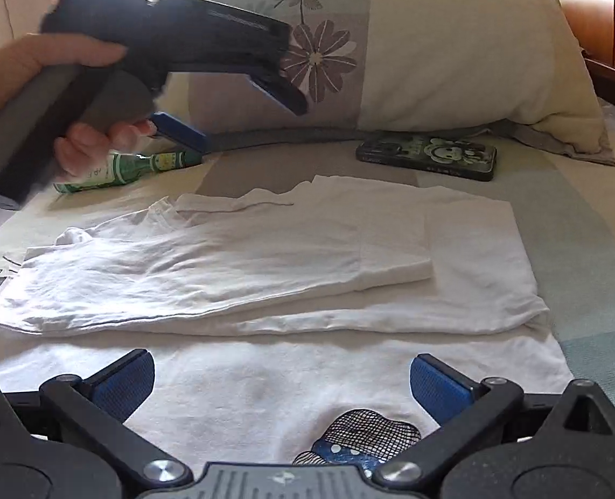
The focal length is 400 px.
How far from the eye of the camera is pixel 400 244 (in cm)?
30.1

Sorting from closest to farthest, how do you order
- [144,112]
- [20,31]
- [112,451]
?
[112,451], [144,112], [20,31]

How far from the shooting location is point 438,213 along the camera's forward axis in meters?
0.331

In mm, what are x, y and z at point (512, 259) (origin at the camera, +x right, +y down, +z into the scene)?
(147, 6, 260)

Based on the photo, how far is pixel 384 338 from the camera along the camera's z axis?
0.230 metres

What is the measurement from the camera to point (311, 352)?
9.06 inches

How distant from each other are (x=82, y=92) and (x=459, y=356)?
0.253 meters

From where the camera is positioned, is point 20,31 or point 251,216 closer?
point 251,216

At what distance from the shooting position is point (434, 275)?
0.269 metres

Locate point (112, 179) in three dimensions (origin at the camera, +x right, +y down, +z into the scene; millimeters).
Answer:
(-277, -103, 521)

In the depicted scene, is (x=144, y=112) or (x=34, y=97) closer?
(x=34, y=97)

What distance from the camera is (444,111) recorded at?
45.3cm

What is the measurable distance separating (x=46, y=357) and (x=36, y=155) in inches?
6.66

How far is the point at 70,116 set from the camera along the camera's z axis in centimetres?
17.5

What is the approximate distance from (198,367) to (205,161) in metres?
0.371

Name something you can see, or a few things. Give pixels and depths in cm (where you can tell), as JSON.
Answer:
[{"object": "large flowered pillow", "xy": [432, 55], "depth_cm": 42.8}, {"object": "green glass bottle", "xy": [125, 168]}, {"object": "white T-shirt", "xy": [298, 264], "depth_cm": 29.9}]

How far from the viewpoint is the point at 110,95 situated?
19.5 centimetres

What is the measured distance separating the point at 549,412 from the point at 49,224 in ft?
1.849
